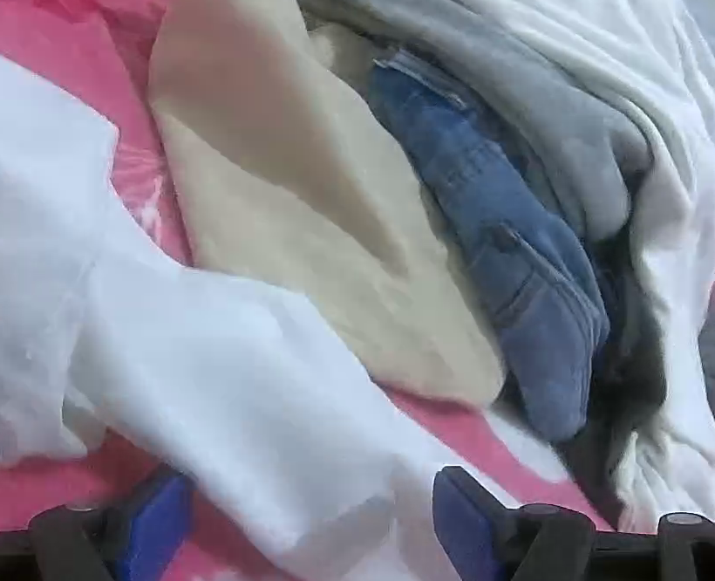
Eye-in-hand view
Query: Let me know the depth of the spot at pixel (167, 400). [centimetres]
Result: The spot at pixel (167, 400) sits about 13.6 cm away.
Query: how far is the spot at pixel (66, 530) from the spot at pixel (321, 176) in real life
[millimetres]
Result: Approximately 208 mm.
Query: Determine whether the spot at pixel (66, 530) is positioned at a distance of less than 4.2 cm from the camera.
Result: no
